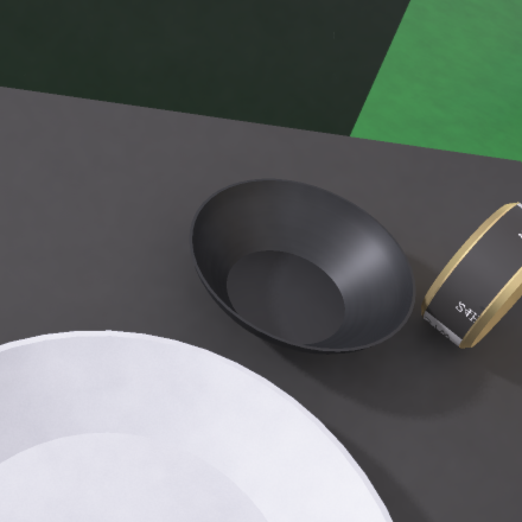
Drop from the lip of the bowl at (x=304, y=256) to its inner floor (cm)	3.3 cm
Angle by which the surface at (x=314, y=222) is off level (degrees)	49 degrees
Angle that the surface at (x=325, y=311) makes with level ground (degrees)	0 degrees
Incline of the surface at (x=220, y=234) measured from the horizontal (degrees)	48 degrees
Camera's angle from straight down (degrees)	47 degrees
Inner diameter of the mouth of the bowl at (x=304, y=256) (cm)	12.7 cm
